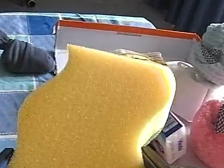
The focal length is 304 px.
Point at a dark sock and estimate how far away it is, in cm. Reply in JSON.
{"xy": [23, 56], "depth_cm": 37.6}
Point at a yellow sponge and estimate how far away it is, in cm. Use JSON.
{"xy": [95, 133], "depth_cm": 13.4}
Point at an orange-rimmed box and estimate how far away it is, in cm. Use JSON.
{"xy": [119, 30], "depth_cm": 44.0}
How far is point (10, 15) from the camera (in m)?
0.520
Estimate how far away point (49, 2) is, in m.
1.470
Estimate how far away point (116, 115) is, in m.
0.140
